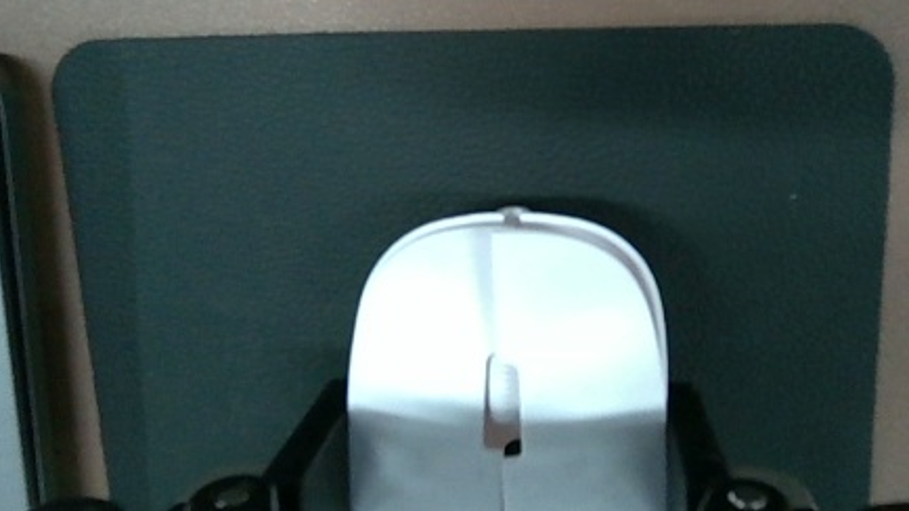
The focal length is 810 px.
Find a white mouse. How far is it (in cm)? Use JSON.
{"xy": [505, 394], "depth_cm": 13.3}
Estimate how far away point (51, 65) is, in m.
0.16
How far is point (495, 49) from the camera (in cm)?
15.3
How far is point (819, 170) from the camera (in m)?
0.15
